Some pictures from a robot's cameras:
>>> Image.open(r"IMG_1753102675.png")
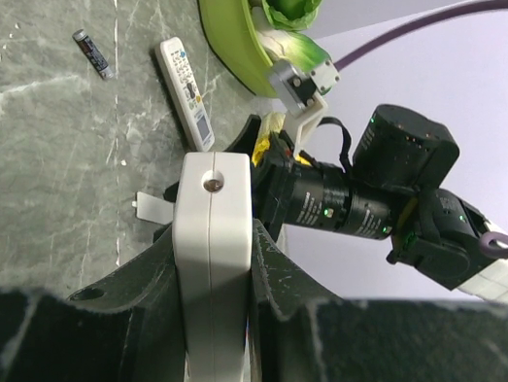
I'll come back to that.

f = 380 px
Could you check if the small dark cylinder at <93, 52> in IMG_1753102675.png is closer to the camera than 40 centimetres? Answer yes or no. Yes.
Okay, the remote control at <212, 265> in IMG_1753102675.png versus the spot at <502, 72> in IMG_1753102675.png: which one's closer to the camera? Closer: the remote control at <212, 265> in IMG_1753102675.png
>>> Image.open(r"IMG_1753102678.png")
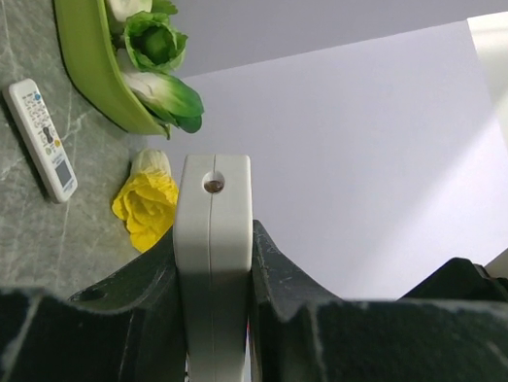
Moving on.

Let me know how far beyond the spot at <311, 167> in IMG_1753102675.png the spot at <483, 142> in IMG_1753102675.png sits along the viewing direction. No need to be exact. The spot at <483, 142> in IMG_1753102675.png is 48 centimetres farther back.
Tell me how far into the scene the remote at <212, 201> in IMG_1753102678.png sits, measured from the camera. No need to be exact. Roughly 10 centimetres.
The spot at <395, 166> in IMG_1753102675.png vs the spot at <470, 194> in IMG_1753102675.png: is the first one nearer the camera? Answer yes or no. Yes.
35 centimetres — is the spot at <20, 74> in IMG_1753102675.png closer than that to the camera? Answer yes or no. Yes.
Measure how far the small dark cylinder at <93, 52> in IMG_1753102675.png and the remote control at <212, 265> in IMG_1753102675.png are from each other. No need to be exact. Best guess: 26 centimetres.
